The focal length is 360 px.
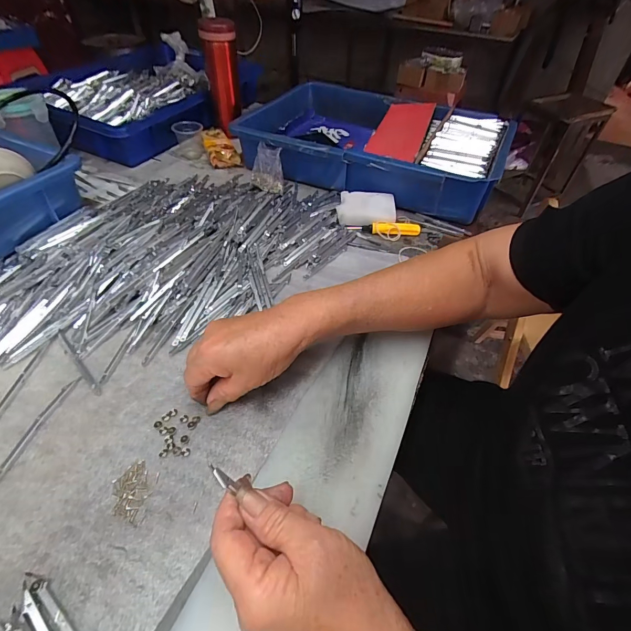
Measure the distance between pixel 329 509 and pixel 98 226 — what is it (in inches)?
16.71

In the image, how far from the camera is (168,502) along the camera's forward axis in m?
0.280

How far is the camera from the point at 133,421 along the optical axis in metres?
0.322

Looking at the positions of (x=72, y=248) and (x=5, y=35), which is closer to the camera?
(x=72, y=248)

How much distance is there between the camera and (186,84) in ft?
2.243

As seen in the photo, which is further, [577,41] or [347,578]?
[577,41]

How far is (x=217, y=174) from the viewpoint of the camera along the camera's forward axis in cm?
62.0

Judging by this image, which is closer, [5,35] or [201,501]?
[201,501]

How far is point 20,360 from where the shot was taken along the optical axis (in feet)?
1.180

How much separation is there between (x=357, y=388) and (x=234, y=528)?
0.163 m

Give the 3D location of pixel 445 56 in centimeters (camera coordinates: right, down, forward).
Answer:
(50.5, -100.2, 135.5)

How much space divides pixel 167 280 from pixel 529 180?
183.4 cm

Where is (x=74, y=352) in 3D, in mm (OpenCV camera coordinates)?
(-235, 36, 365)

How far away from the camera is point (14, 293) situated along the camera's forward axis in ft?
1.274

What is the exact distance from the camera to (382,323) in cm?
32.1

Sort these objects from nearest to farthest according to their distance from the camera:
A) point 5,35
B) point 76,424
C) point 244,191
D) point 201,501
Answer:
point 201,501
point 76,424
point 244,191
point 5,35

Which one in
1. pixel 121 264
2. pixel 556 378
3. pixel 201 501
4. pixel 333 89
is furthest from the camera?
pixel 333 89

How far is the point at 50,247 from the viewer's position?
0.442m

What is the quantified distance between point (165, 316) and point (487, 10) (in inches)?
66.82

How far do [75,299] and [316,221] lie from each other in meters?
0.300

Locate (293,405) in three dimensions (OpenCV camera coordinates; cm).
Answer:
(-1.9, 8.0, 32.8)

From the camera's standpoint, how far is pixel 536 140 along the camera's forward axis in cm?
165.8

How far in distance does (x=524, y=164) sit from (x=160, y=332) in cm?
191.2
